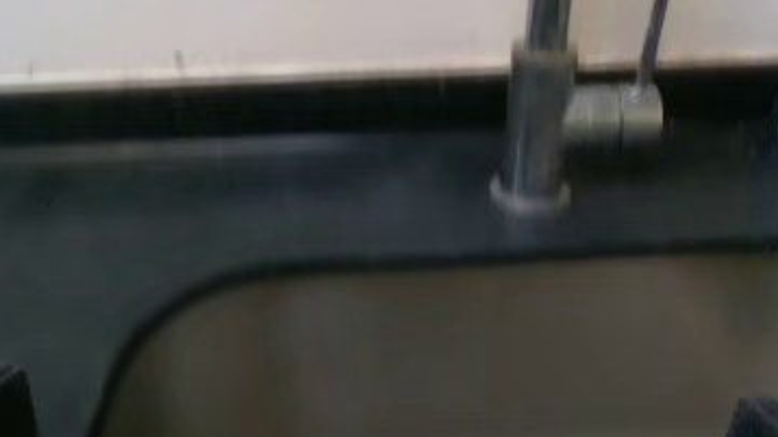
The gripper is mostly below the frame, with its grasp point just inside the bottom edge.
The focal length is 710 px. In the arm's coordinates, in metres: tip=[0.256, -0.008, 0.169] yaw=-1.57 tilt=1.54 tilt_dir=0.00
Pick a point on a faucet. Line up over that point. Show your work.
Faucet: pixel (609, 116)
Where the gripper would land: below the picture
Error right in the picture ≈ 0.134 m
Error up in the picture ≈ 0.343 m
Picture right, in the arm's axes = (cos(yaw), sin(yaw)) = (cos(-1.57), sin(-1.57)) = (0.001, -1.000)
Picture up, in the arm's axes = (-sin(yaw), cos(yaw)) = (1.000, 0.001)
Move = error right · picture right + error up · picture up = 0.134 · (0.001, -1.000) + 0.343 · (1.000, 0.001) = (0.343, -0.134) m
Target = tip + move = (0.256, -0.008) + (0.343, -0.134) = (0.599, -0.142) m
Distance to move = √(0.343² + (-0.134)²) = 0.368 m
Lined up before moving (within 0.02 m)? 0.368 ≥ 0.02, so no
